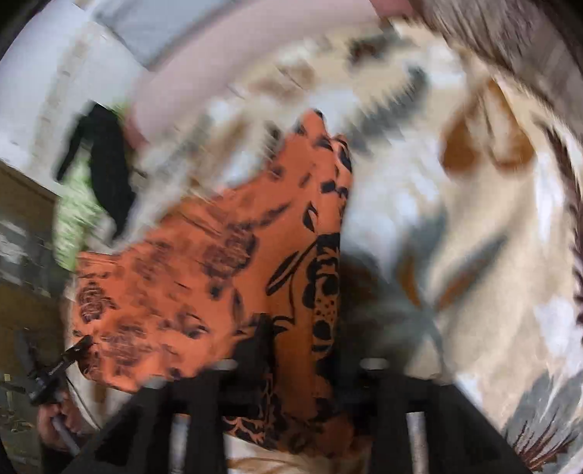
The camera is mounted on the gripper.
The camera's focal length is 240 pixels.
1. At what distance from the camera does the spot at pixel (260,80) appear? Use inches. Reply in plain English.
The range from the camera to the spot at pixel (260,80) is 15.6 inches.
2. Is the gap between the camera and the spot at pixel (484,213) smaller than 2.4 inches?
No
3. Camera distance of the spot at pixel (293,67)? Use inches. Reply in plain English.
The spot at pixel (293,67) lies at roughly 14.4 inches from the camera.
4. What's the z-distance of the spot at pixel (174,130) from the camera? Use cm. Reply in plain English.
The spot at pixel (174,130) sits 48.9 centimetres from the camera.
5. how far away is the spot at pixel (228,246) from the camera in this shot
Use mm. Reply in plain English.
The spot at pixel (228,246) has a depth from the camera of 238 millimetres.
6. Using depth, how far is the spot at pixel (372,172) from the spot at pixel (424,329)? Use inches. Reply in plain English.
The Euclidean distance from the spot at pixel (372,172) to the spot at pixel (424,329) measures 5.9 inches.
